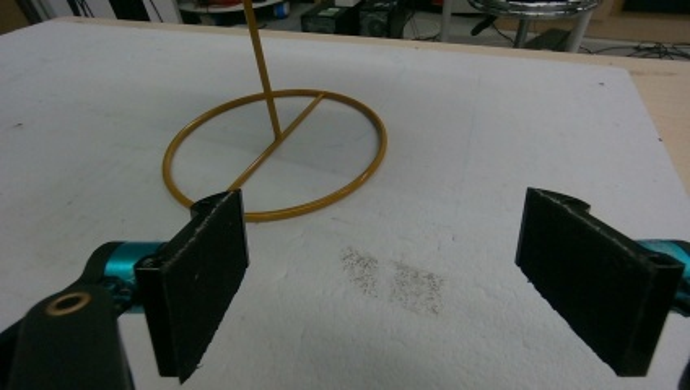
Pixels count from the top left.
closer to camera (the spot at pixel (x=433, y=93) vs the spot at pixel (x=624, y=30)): the spot at pixel (x=433, y=93)
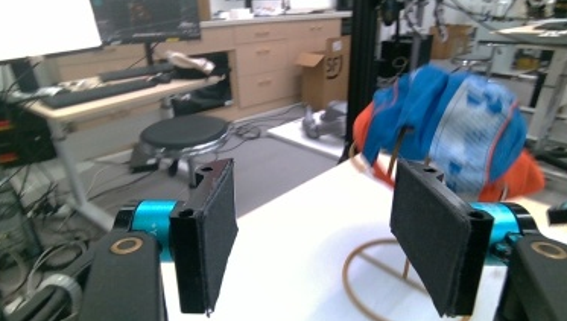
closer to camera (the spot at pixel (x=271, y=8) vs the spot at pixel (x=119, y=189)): the spot at pixel (x=119, y=189)
